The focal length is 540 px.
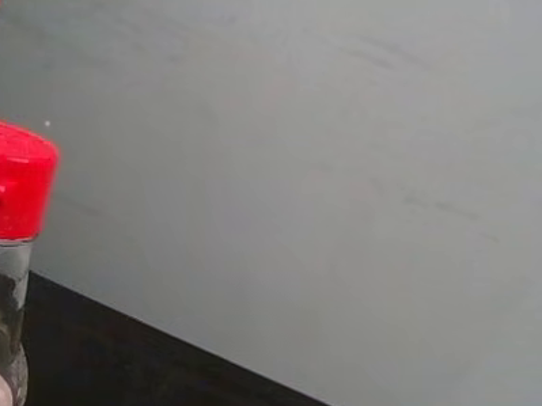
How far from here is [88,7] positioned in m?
0.646

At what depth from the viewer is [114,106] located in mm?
668

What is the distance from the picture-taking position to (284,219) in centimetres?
68.2

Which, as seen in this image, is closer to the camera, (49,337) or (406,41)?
(49,337)

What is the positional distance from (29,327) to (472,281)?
0.531m

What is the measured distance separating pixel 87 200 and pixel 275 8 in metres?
0.335

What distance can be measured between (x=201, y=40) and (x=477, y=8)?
30.5 cm

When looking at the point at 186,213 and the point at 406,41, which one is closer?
the point at 406,41

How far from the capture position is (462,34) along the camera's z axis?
0.622 meters

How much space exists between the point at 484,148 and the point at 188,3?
381 mm

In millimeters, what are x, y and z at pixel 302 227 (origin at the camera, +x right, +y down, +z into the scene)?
(38, 32, 682)

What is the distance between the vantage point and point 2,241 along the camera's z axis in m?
0.132

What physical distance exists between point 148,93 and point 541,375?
0.610 metres

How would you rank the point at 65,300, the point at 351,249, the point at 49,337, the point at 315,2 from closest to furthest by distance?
1. the point at 49,337
2. the point at 65,300
3. the point at 315,2
4. the point at 351,249

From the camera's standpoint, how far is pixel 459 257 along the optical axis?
67.2 cm

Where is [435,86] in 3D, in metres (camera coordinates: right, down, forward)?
(0.184, -0.130, 0.635)

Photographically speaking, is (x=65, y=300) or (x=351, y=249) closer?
(x=65, y=300)

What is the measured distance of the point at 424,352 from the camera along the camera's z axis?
70.1 cm

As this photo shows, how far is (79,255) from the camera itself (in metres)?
0.715

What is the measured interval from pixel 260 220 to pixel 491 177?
0.906 feet

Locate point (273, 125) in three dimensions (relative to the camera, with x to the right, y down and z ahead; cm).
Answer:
(0.2, -9.2, 65.9)

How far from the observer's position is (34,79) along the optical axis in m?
0.668

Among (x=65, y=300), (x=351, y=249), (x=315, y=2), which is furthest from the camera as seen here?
(x=351, y=249)
